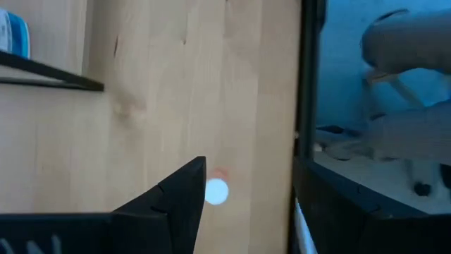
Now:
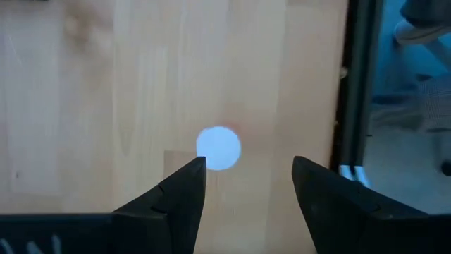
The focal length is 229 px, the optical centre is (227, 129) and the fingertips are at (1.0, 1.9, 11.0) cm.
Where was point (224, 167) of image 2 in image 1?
[218, 203]
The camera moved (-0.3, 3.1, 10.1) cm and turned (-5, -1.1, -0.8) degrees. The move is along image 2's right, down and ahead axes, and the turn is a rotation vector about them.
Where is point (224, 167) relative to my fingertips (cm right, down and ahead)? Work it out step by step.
Match in image 1: (218, 203)
Lens distortion: small, but there's too little parallax to triangulate reliably
Depth by eye ≈ 13.6 cm
Right of the camera = (x − centre x) × depth / focal length = (224 − 227) × 13.6 / 229 = -0.2 cm
Down from the camera = (y − centre y) × depth / focal length = (167 − 129) × 13.6 / 229 = 2.3 cm
Offset = (right, down, depth) − fingertips = (-0.2, 2.3, 13.6) − (1.0, 1.9, 11.0) = (-1.2, 0.4, 2.6) cm
Between the fingers? no
